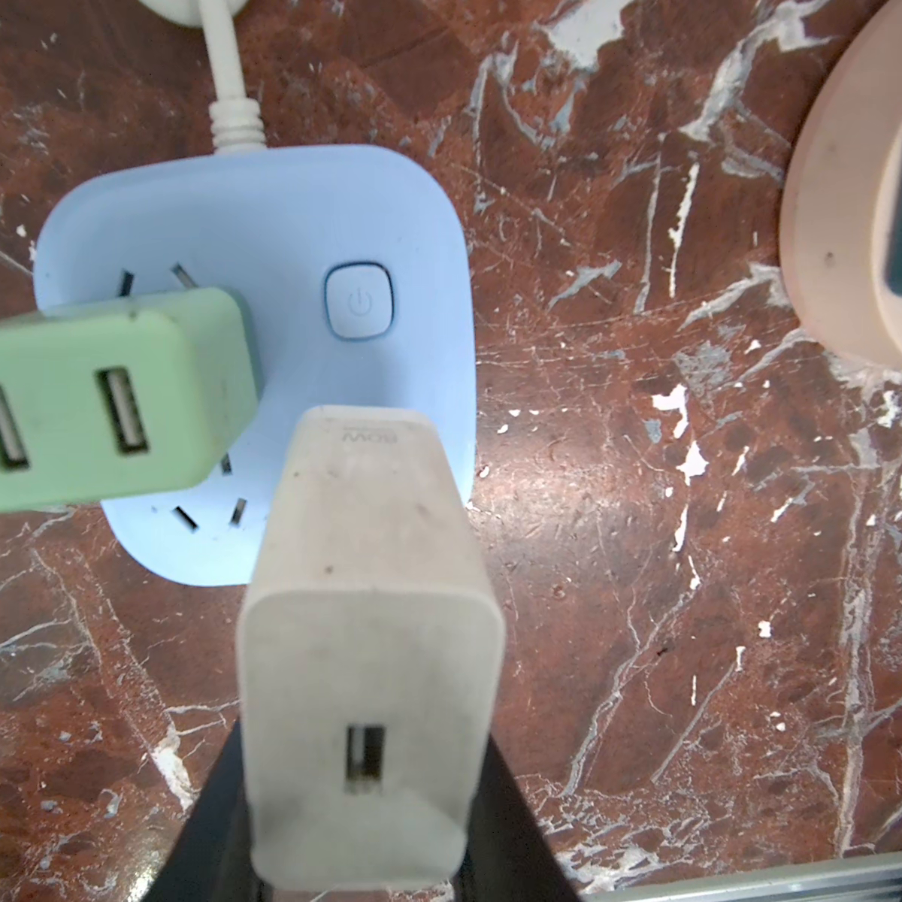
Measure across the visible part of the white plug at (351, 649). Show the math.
Actual size ≈ 3.1 cm
Edge pixels: (237, 649), (503, 649)
Size in pixels = 503 − 237 = 266 px
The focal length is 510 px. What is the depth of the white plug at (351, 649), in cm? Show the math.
Depth = focal length × actual size ÷ size in pixels = 510 × 3.1 ÷ 266 = 5.9 cm
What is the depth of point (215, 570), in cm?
13.8
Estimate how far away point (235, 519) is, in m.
0.133
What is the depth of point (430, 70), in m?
0.126
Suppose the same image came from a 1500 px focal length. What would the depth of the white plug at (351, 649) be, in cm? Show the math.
Depth = focal length × actual size ÷ size in pixels = 1500 × 3.1 ÷ 266 = 17.5 cm
